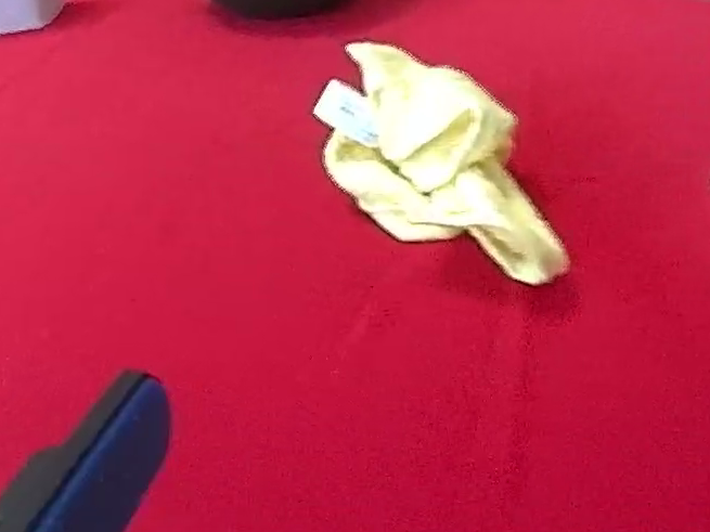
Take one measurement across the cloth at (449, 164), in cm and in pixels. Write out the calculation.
Actual span ≈ 6.4 cm
Edge pixels: (422, 242), (478, 85)
Span in pixels = sqrt((478 - 422)^2 + (242 - 85)^2) = 167 px
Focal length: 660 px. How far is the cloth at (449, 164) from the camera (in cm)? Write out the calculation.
Distance from the camera = focal length * actual span / span in pixels = 660 * 6.4 / 167 = 25.3 cm
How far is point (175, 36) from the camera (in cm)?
43.0
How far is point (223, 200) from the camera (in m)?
0.28
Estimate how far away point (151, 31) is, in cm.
43.6
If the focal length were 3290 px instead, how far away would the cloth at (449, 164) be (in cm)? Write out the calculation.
Distance from the camera = focal length * actual span / span in pixels = 3290 * 6.4 / 167 = 126.1 cm
